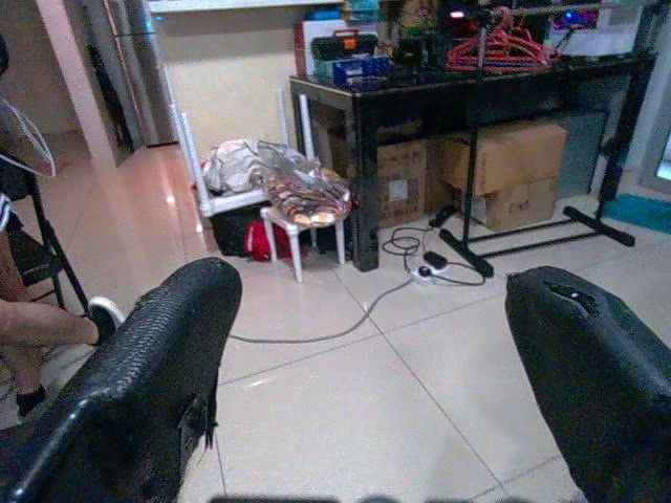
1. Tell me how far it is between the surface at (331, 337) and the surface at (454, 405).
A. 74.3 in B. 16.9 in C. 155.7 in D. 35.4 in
B.
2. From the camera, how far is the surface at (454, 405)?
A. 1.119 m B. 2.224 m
A.
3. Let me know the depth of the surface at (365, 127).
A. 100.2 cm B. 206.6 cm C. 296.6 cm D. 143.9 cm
D.
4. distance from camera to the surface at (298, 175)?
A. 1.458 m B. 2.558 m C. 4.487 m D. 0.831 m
A.
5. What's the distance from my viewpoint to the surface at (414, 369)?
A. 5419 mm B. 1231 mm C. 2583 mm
B.
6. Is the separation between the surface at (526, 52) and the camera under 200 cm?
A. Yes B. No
A.
